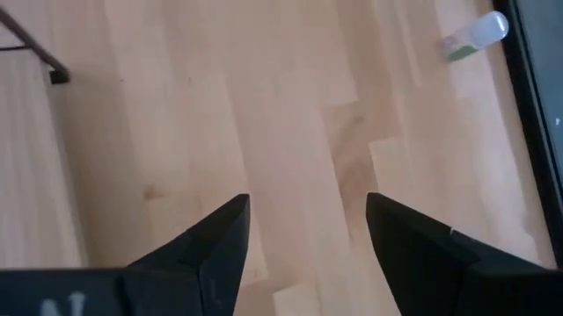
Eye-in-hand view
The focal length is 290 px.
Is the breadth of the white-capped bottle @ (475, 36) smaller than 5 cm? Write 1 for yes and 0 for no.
1
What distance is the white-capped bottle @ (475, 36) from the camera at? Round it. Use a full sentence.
Relative to the camera, the white-capped bottle @ (475, 36) sits at a depth of 0.32 m.
